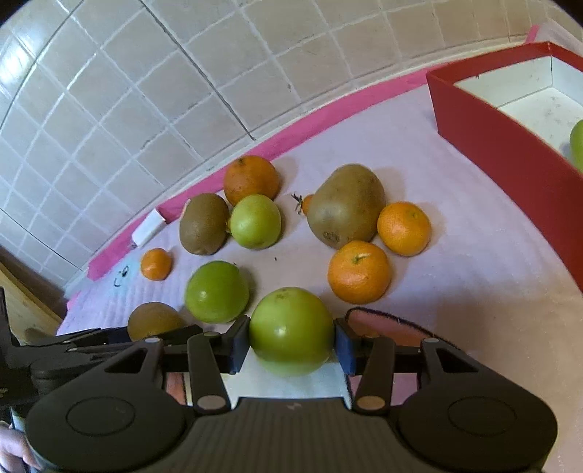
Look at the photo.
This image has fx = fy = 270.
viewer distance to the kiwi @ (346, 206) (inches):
7.0
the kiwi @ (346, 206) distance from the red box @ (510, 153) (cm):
12.3
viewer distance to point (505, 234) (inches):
5.8
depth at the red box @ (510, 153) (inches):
5.0
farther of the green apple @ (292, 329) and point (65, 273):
point (65, 273)
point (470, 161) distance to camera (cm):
18.8
